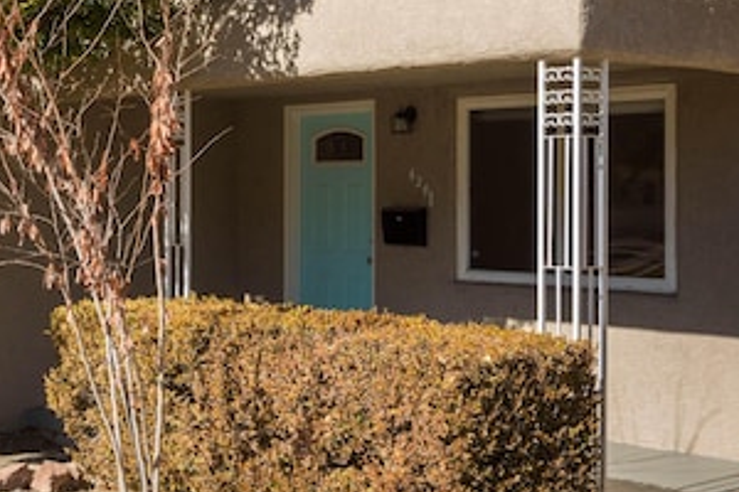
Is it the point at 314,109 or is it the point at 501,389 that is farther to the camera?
the point at 314,109

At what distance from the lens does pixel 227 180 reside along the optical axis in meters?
12.2

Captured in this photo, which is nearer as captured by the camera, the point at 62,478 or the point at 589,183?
the point at 62,478

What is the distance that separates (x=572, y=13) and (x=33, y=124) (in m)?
2.70

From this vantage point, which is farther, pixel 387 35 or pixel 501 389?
pixel 387 35

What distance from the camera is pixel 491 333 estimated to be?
21.7 ft

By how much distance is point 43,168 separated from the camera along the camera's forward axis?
6.36 metres

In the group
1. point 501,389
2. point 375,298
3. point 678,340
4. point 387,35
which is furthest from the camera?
point 375,298

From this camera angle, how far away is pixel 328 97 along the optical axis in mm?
11402

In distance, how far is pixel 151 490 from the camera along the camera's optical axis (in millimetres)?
6789

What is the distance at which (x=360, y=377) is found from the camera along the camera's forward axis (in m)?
6.37

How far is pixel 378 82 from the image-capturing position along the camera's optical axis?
9293 millimetres

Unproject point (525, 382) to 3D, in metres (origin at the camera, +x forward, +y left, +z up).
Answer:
(6.18, -0.69, -0.61)

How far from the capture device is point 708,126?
9.13m

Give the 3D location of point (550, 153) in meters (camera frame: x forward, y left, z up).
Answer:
(7.44, -0.97, 0.50)

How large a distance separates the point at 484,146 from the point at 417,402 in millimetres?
4568

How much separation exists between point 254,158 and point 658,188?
400cm

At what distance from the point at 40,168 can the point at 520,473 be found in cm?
261

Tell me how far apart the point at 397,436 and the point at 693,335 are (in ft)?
12.1

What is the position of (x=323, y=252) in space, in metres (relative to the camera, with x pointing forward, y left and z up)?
(11.71, 0.39, -0.05)

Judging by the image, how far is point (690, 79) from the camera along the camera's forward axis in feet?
30.0

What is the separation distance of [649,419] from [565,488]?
11.0 feet

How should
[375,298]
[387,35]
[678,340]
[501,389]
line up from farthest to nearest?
[375,298]
[678,340]
[387,35]
[501,389]
